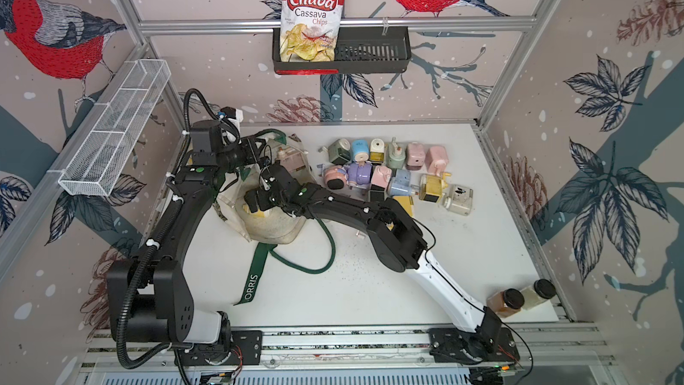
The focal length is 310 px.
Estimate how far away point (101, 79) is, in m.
0.856
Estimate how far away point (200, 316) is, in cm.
57.3
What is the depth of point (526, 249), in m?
0.913
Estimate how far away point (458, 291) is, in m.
0.645
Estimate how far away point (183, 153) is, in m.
0.645
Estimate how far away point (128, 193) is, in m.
0.928
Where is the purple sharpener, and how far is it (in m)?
(362, 174), 1.010 m
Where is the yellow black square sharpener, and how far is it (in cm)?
(430, 187), 99.2 cm
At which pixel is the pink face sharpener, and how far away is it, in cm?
(335, 176), 100.1 cm
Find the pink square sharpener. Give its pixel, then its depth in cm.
(438, 157), 103.5 cm
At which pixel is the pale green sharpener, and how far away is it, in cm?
(396, 159), 104.7 cm
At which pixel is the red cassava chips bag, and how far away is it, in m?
(310, 23), 0.863 m
